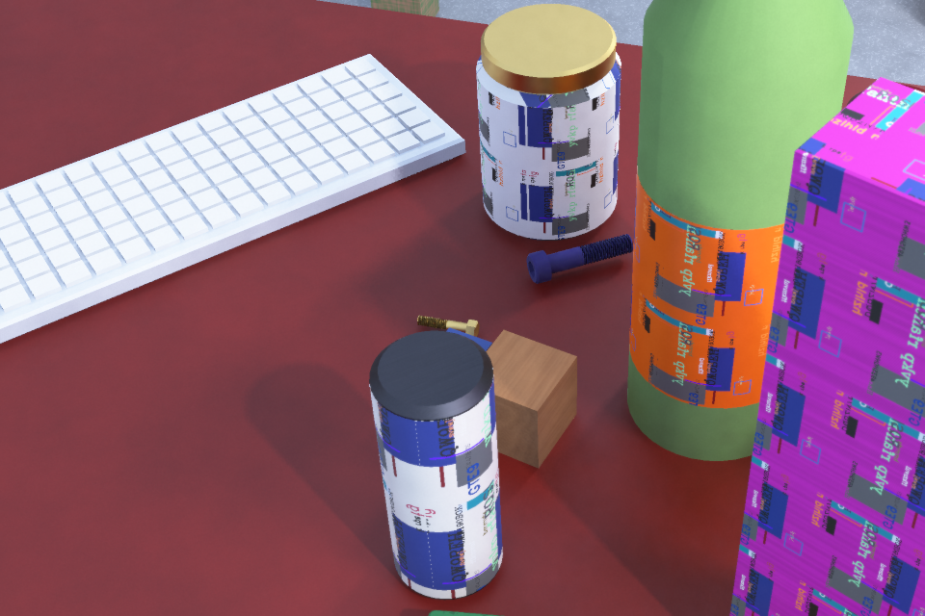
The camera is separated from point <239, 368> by 0.778 m.
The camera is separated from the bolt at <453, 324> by 0.785 m.
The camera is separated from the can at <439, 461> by 0.582 m.
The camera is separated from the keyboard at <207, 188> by 0.877 m.
